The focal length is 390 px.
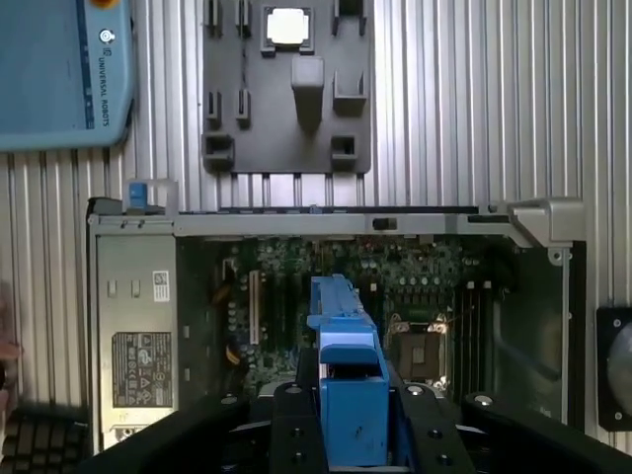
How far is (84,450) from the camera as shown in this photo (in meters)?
0.47

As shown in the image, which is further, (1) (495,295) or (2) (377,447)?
(1) (495,295)

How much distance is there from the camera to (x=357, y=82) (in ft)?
1.56

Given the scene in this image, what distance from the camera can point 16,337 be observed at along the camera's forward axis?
1.629ft

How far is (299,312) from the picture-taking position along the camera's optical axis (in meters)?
0.47

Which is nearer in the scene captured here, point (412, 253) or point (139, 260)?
point (139, 260)

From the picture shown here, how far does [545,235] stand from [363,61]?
0.30 metres

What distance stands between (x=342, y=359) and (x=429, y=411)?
31mm

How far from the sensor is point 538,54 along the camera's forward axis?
0.48 meters

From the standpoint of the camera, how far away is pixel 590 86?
48.6 cm

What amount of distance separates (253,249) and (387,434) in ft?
1.23

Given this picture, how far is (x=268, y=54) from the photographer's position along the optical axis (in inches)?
18.53

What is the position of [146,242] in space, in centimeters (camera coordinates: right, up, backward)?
(-14.0, -0.1, -32.1)

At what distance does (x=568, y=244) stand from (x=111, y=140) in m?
0.48

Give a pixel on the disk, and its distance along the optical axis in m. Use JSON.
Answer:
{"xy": [349, 380], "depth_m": 0.112}

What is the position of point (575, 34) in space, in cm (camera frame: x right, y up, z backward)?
(32.8, 26.2, -48.5)

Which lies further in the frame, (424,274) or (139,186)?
(424,274)

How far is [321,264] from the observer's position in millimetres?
471
